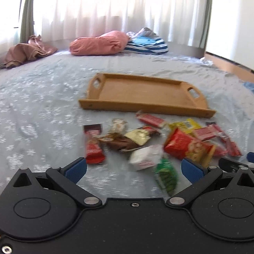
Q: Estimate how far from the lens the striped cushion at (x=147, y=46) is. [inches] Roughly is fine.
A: 50
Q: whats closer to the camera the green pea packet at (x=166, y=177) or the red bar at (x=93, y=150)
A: green pea packet
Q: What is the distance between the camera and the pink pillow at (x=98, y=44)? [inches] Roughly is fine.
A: 41
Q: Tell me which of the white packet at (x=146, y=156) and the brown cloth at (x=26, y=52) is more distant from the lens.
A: brown cloth
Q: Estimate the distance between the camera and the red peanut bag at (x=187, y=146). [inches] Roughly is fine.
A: 9
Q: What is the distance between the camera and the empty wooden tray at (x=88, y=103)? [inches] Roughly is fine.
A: 14
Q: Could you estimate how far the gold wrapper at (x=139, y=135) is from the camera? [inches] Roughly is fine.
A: 11
